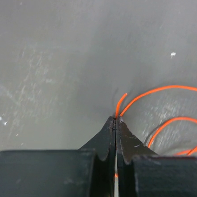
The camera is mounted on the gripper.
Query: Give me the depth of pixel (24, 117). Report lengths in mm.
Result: About 153 mm
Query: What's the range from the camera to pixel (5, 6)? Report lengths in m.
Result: About 0.142 m
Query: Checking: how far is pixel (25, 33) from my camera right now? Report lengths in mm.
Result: About 144 mm
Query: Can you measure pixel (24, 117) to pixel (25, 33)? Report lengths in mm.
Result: About 69 mm
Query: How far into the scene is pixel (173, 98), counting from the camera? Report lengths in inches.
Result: About 5.9 in
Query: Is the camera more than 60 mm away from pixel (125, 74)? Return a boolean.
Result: True
